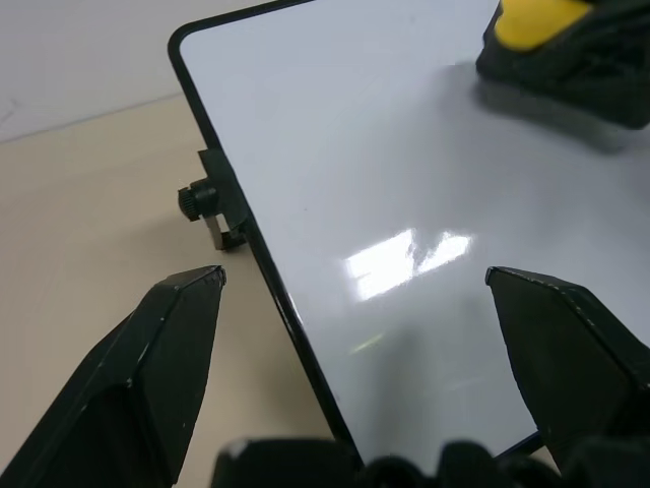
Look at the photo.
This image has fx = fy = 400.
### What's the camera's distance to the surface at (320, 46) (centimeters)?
Close to 17.4 cm.

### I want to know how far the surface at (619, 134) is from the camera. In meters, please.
0.168 m from the camera.

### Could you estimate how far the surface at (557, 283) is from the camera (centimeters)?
The depth is 8.1 cm.

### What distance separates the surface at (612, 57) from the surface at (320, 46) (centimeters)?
Roughly 11.0 cm.

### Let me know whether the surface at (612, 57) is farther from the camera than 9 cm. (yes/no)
yes

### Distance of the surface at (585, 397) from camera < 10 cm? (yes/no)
yes

